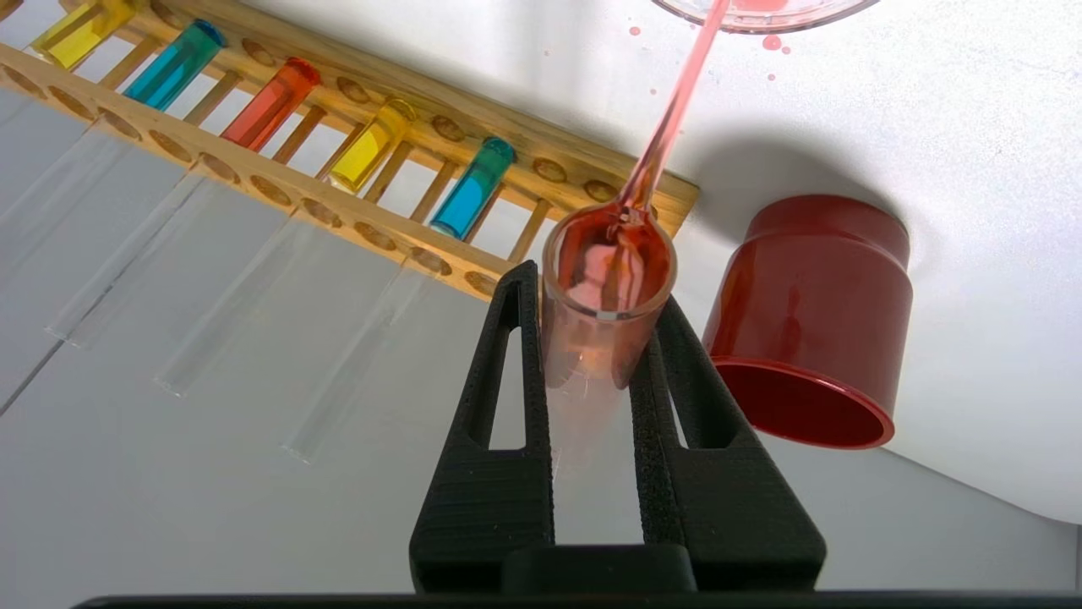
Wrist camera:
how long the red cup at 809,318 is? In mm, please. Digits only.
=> 113
